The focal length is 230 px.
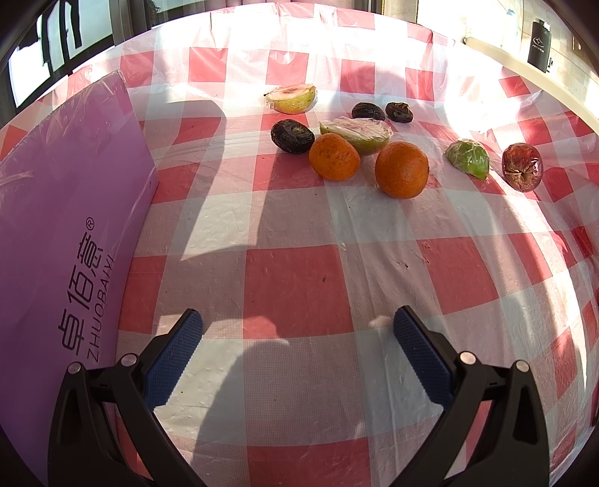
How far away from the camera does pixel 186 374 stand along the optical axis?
0.096 m

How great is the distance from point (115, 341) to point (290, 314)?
0.111m

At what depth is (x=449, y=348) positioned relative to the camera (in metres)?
0.069

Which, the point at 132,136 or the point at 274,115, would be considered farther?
the point at 274,115

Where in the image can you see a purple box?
[67, 232]

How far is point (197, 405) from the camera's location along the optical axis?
0.283 ft

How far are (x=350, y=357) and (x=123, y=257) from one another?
15.1cm

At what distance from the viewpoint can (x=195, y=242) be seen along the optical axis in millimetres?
146

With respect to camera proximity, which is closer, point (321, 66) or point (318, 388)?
point (318, 388)

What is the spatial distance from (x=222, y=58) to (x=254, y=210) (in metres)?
0.243

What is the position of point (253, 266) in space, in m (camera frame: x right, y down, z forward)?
(-0.027, 0.011, 0.135)

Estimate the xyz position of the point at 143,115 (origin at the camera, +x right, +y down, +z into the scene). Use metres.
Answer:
(-0.219, -0.185, 0.232)

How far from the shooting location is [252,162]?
0.200 m

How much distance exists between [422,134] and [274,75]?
0.217 meters

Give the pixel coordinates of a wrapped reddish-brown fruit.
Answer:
[522, 168]

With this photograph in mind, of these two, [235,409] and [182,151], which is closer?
[235,409]

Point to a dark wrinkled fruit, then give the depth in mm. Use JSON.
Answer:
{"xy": [292, 136], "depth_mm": 188}

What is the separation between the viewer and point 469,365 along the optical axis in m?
0.056

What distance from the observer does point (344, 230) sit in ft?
0.492

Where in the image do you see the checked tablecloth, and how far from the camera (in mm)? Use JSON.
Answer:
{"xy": [300, 284], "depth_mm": 128}

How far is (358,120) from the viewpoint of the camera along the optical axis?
0.192m
